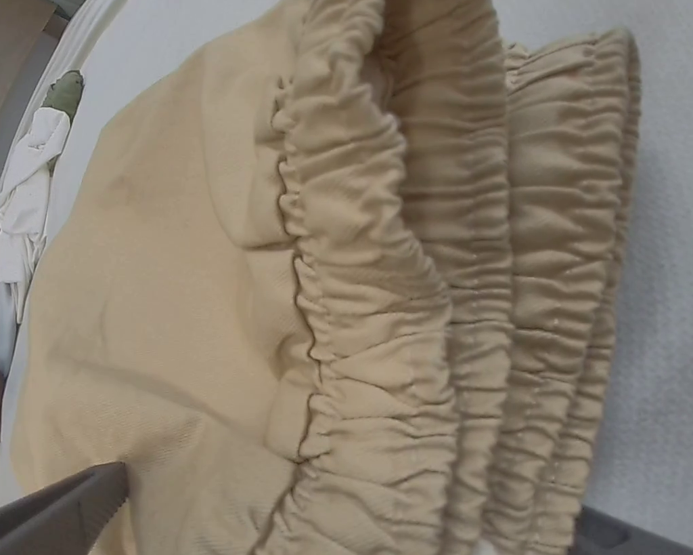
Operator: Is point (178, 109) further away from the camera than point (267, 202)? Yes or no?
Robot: yes
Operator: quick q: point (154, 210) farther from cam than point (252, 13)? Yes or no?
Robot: no
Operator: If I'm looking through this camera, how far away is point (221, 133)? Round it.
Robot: ~9 cm
